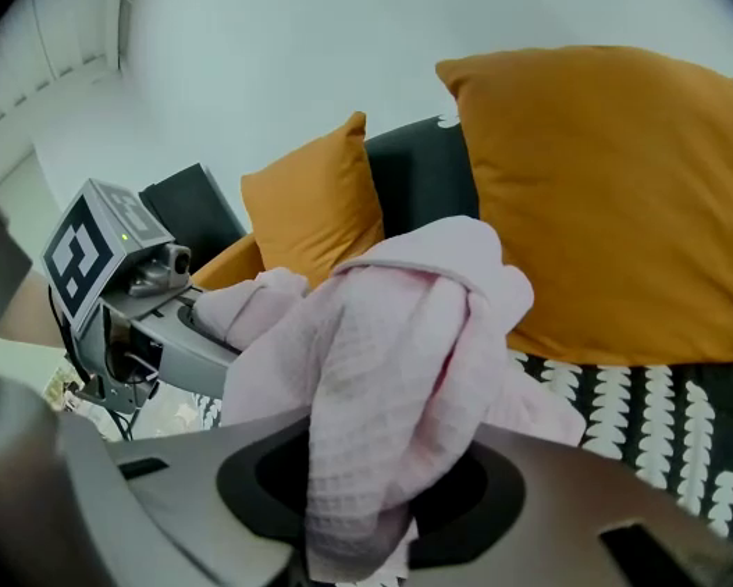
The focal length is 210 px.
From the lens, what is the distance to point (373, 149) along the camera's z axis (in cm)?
36.1

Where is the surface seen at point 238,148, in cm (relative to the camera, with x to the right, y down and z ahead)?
(-55.2, -61.9, 72.8)

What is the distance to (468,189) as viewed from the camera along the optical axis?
0.997ft

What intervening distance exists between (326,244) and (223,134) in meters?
0.907

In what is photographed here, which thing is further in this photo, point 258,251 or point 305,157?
point 258,251

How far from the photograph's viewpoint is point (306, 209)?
14.63 inches

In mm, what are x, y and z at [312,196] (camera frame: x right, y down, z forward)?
(-97, -171, 351)

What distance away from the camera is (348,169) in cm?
30.5

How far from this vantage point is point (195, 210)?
3.306 ft

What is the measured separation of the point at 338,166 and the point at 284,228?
0.196 meters

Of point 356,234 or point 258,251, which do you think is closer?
point 356,234

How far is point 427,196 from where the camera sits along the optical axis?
353 millimetres

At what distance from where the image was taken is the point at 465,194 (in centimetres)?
31.0

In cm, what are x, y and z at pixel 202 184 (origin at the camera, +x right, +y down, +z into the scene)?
(-96.9, -64.1, 99.4)

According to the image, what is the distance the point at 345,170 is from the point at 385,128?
22.5 centimetres

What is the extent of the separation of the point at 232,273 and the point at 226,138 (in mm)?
664

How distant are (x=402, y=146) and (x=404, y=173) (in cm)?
4.8

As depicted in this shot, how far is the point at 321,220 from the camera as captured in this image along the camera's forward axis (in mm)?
368

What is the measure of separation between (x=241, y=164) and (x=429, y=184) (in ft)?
2.941

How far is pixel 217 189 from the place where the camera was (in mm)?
1038

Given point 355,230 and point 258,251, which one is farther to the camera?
point 258,251
